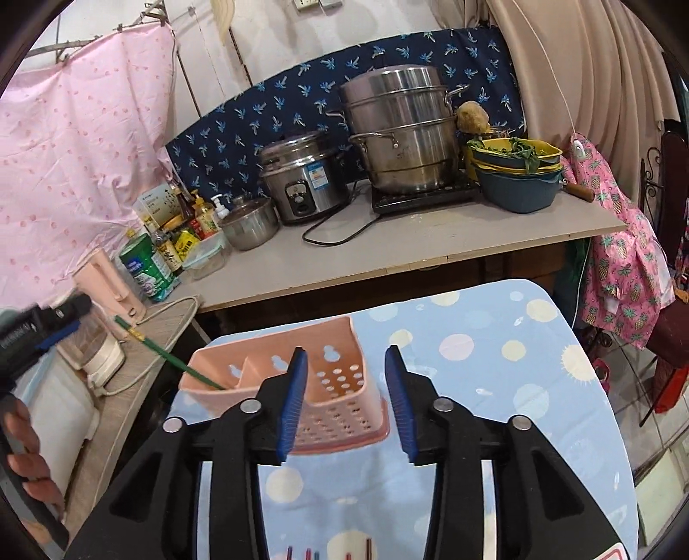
### the depth at the point at 351,170? Round it.
Around 38 in.

### Distance between the point at 506,241 and the point at 301,178 please
Round it.
Looks like 22 in.

### Taking depth into account, what's the distance between the point at 210,251 and the point at 265,278? Round it.
I'd say 10 in.

### Checking: how far is the point at 301,178 from my camera right now? Round it.
Around 27 in.

